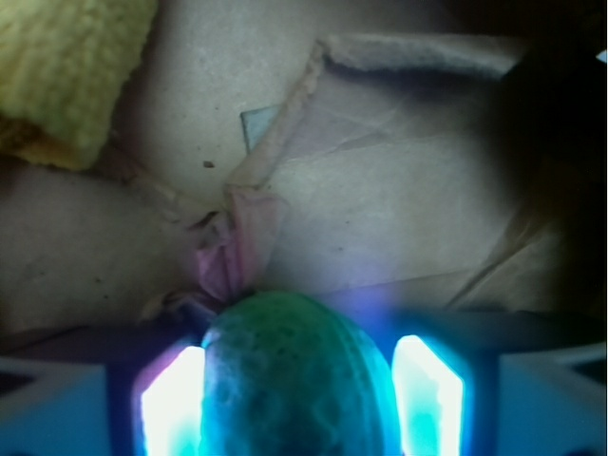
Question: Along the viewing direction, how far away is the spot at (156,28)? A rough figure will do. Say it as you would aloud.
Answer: Fifty-five millimetres

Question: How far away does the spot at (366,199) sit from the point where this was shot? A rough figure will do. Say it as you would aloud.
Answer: Sixty-two millimetres

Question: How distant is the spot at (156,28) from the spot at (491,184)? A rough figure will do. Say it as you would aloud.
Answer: Seventy-three millimetres

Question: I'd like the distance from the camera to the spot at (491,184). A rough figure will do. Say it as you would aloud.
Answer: Sixty-three millimetres

